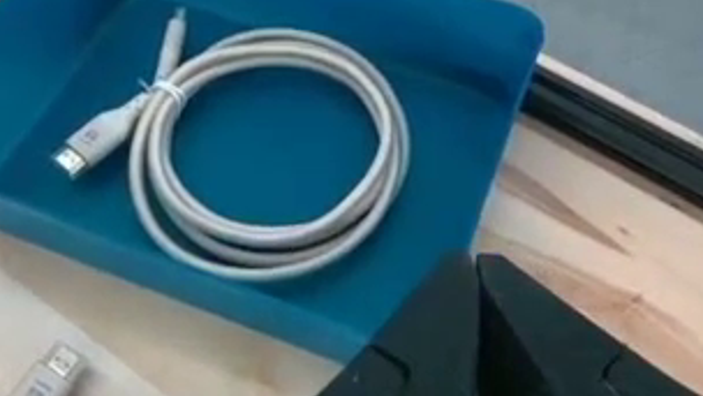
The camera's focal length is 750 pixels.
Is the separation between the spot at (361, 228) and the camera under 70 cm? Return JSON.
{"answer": true}
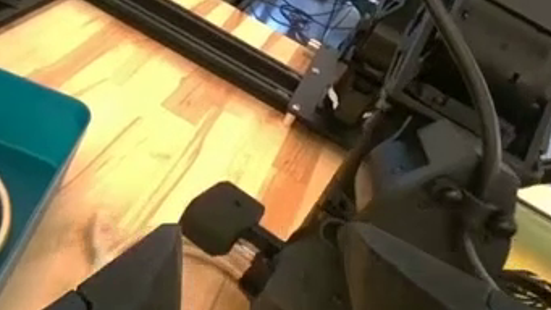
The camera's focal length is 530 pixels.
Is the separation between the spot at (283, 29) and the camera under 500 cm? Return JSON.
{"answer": true}
